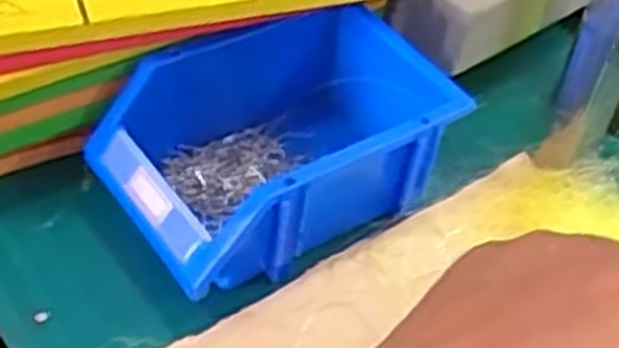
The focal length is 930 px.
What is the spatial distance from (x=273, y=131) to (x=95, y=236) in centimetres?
12.9

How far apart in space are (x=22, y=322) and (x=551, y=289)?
12.79 inches

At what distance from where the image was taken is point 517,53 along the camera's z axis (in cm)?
67.3

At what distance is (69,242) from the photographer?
20.89 inches

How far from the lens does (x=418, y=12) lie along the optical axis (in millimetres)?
620

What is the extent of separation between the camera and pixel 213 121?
57.2 cm

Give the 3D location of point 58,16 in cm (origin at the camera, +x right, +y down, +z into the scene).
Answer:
(-13.1, -8.2, 49.2)

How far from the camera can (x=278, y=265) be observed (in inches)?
19.81

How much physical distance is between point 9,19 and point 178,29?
8.9 centimetres

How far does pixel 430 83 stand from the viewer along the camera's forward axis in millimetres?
535

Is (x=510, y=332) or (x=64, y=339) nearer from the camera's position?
(x=510, y=332)

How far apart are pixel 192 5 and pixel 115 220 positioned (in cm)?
13.2

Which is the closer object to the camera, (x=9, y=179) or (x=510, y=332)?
(x=510, y=332)

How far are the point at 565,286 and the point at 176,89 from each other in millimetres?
331

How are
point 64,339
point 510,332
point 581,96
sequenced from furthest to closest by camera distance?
1. point 581,96
2. point 64,339
3. point 510,332

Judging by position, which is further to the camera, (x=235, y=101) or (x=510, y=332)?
(x=235, y=101)

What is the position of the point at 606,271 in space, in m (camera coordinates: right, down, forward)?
(0.078, 0.026, 0.246)

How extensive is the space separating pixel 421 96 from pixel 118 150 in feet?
0.57

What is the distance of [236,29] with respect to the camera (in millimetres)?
538

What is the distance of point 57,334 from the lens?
484 millimetres

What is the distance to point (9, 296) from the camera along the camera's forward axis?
1.643ft

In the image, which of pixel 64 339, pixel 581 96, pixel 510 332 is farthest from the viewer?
pixel 581 96

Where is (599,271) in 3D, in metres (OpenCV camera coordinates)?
(0.076, 0.026, 0.247)
